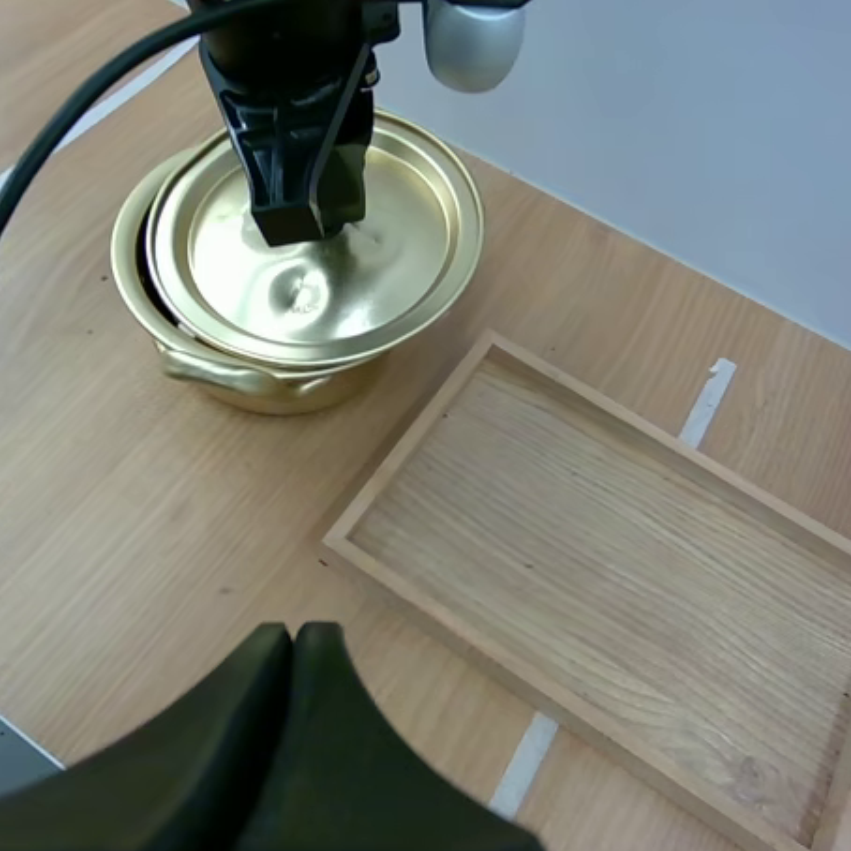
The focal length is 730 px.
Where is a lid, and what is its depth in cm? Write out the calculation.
Pixel: (340, 298)
Edge pixels: (151, 266), (481, 222)
Size in the image = √((481 − 151)² + (266 − 222)²) = 333 px
Physical size ≈ 16.6 cm
Depth = focal length × physical size ÷ size in the image = 730 × 16.6 ÷ 333 = 36.4 cm
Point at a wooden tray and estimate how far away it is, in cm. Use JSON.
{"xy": [705, 634], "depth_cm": 35.7}
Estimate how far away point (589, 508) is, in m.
0.38
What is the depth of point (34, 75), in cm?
51.4
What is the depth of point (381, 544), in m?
0.36
